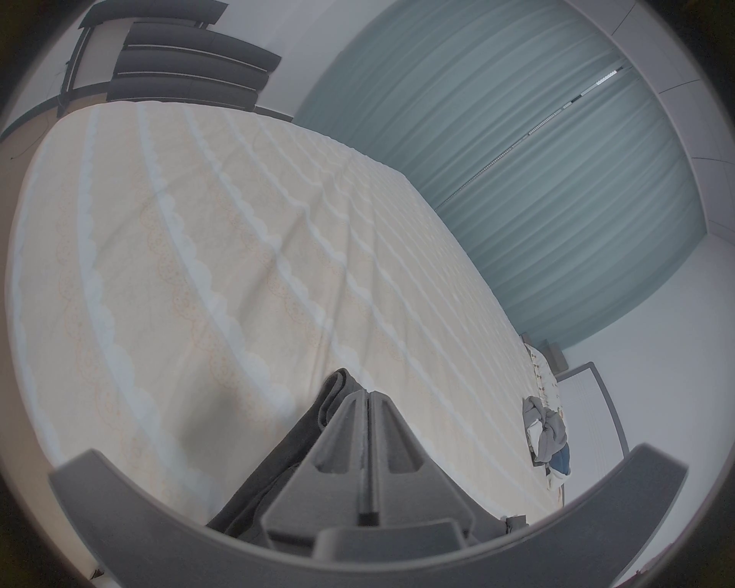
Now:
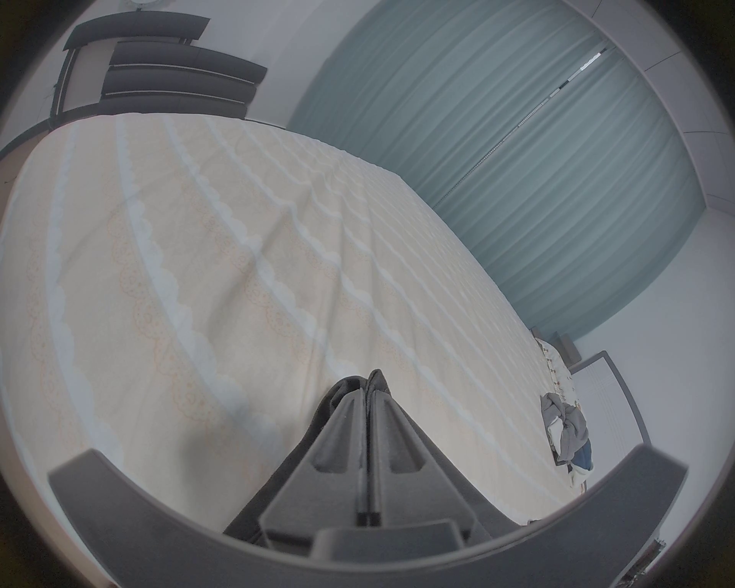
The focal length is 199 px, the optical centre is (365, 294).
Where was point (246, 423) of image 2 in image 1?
[268, 391]
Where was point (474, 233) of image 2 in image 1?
[473, 237]
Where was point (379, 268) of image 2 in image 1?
[379, 268]
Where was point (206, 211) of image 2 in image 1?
[231, 209]
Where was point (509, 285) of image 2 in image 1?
[503, 290]
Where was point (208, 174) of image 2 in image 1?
[230, 172]
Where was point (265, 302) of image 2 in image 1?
[284, 293]
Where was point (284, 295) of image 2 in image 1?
[299, 288]
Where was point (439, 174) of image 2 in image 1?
[444, 176]
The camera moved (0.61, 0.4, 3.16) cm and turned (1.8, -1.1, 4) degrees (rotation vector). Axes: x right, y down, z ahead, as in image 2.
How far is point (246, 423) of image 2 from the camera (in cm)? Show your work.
In image 1: (268, 391)
Lens distortion: too large to triangulate
Depth by eye ≈ 8.8 cm
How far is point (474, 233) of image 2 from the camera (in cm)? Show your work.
In image 1: (473, 237)
Lens distortion: too large to triangulate
Depth by eye ≈ 130.6 cm
